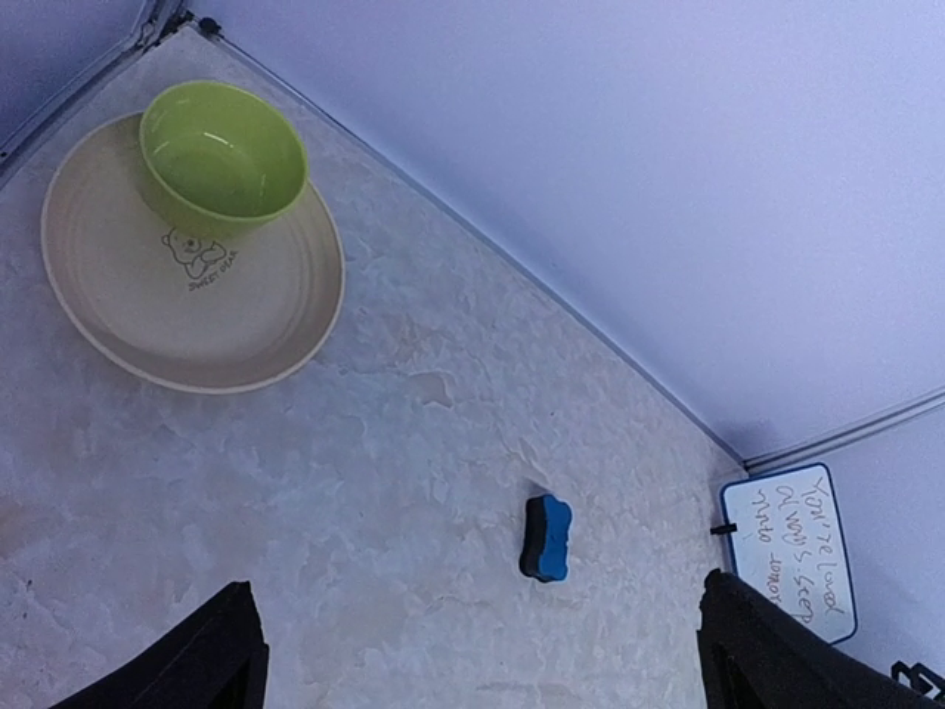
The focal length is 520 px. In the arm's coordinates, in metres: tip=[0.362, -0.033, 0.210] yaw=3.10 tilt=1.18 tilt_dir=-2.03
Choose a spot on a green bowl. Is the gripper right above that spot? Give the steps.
Green bowl: at (223, 148)
Spot straight below the gripper: (198, 611)
Error right in the image ≈ -0.064 m, after correcting for the viewing angle (in raw pixels, the point is right of the landing spot)
Error up in the image ≈ 0.277 m
Image right, in the arm's axes = (cos(yaw), sin(yaw)) = (cos(3.10), sin(3.10)) = (-0.999, 0.042)
Image up, in the arm's axes = (-sin(yaw), cos(yaw)) = (-0.042, -0.999)
Move = error right × image right + error up × image up = -0.064 × (-0.999, 0.042) + 0.277 × (-0.042, -0.999) = (0.052, -0.279) m
Goal = tip + move = (0.362, -0.033) + (0.052, -0.279) = (0.414, -0.312) m
Distance to move = √(0.052² + (-0.279)²) = 0.284 m
Lined up (within 0.02 m)? 0.284 ≥ 0.02, so no
